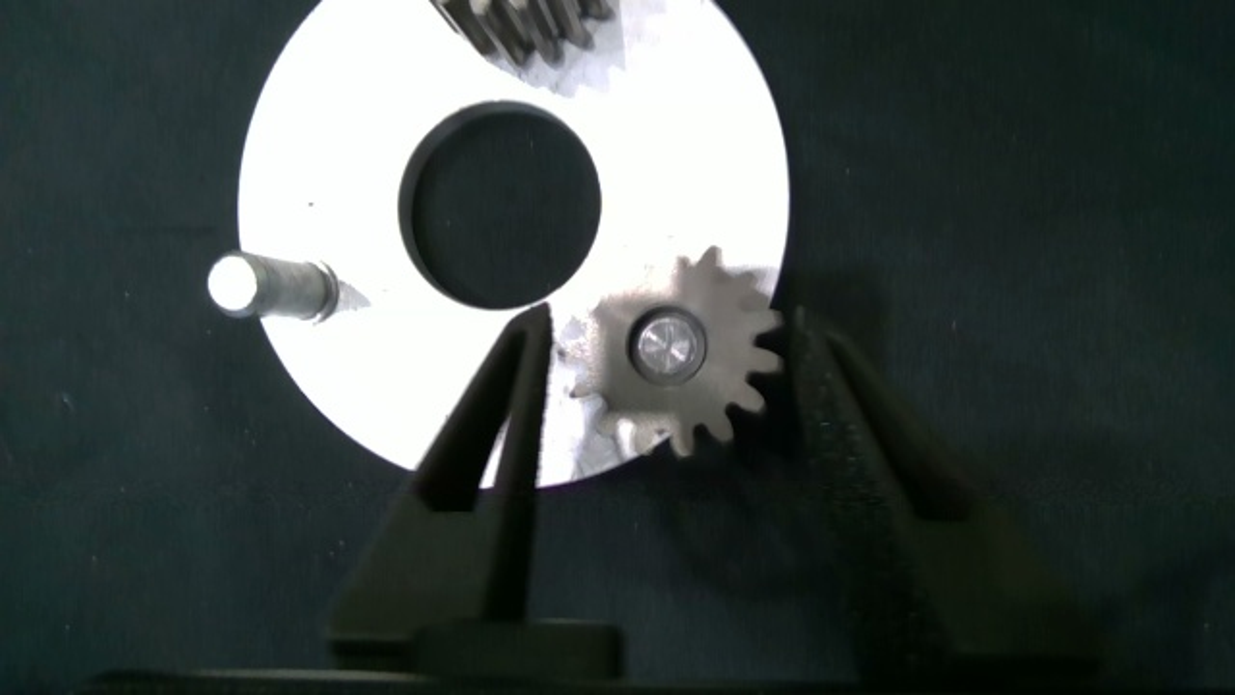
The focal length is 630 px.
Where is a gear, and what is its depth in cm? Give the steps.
Position in the image: (676, 331)
Endpoints: (607, 402), (775, 311)
Apparent span = √((775 - 607)² + (402 - 311)²) = 191 px
Physical span ≈ 3.7 cm
Depth = focal length × physical span / apparent span = 630 × 3.7 / 191 = 12.2 cm
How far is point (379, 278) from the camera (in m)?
0.155
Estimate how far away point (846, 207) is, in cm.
14.9
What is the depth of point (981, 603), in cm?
6.9
